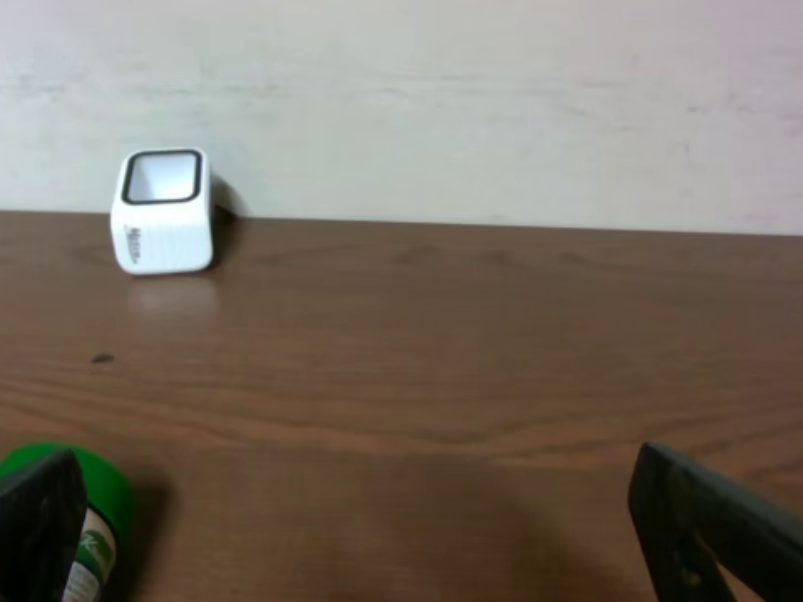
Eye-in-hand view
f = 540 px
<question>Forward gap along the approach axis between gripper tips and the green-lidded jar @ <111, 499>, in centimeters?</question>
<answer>~11 centimeters.</answer>
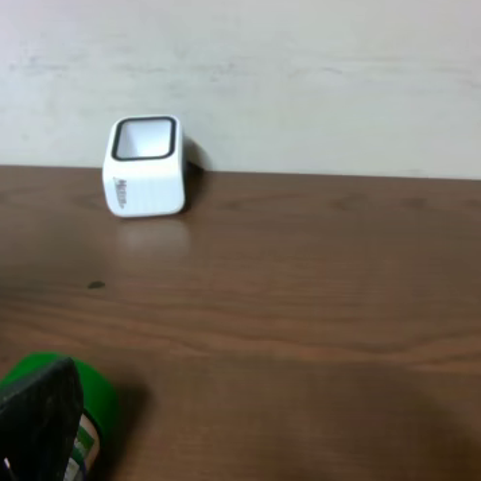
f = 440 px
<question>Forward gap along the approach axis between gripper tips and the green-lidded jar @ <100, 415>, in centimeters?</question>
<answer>~11 centimeters.</answer>
